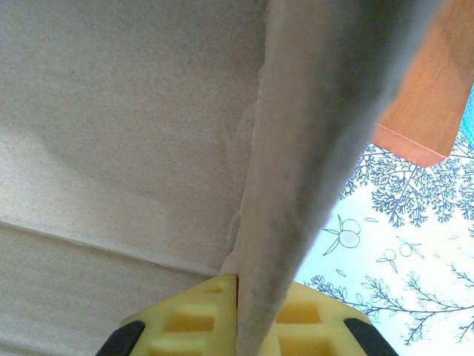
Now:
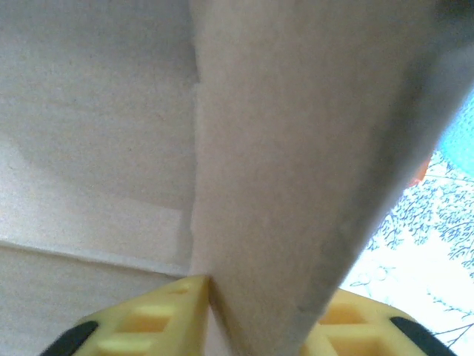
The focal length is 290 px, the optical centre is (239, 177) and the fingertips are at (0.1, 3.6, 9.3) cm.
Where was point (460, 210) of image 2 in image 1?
out of view
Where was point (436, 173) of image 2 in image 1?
[458, 153]
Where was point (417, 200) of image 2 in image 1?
[440, 179]
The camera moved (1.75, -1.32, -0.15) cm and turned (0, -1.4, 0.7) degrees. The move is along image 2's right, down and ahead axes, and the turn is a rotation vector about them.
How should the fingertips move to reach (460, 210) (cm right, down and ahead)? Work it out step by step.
Match in image 1: out of view, so can't triangulate
Depth ≈ 15.8 cm
Right of the camera ≈ 12.2 cm
Down from the camera ≈ 1.8 cm
Offset = (right, down, depth) − fingertips = (12.2, 1.8, 15.8) − (0.1, 3.6, 9.3) = (12.1, -1.8, 6.5) cm
Is that point where the fingertips would close? no
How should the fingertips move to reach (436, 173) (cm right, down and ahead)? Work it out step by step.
Match in image 1: (458, 153)
Lens distortion: small
Without the rotation = (458, 153) rotated by (0, 1.4, -0.7) degrees = (469, 150)
Shift in x = 469 − 436 = 33 px
Pixels from centre = 469 − 239 = 230 px
Depth = (focal length × move right − pixels from centre × move ahead) / shift = (290 × 1.75 − 230 × (-0.15)) / 33 = (507.5 − (-34.5)) / 33 = 542 / 33 = 16.4 cm
Right of the camera ≈ 11.3 cm
Down from the camera ≈ -0.2 cm
Offset = (right, down, depth) − fingertips = (11.3, -0.2, 16.4) − (0.1, 3.6, 9.3) = (11.2, -3.8, 7.1) cm
Is that point where the fingertips would close? no
